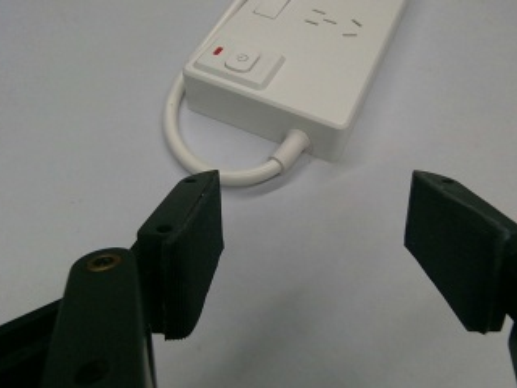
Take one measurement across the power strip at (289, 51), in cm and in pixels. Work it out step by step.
Actual span: about 8.6 cm
Endpoints: (223, 26), (369, 82)
Apparent span = sqrt((369 - 223)^2 + (82 - 26)^2) = 156 px
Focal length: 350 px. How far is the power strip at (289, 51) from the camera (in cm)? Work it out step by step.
Depth = focal length * actual span / apparent span = 350 * 8.6 / 156 = 19.3 cm
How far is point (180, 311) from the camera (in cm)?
7.5
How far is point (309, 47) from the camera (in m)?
0.189
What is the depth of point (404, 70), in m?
0.221
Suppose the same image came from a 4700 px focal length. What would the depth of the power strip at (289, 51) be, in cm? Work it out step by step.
Depth = focal length * actual span / apparent span = 4700 * 8.6 / 156 = 259.1 cm
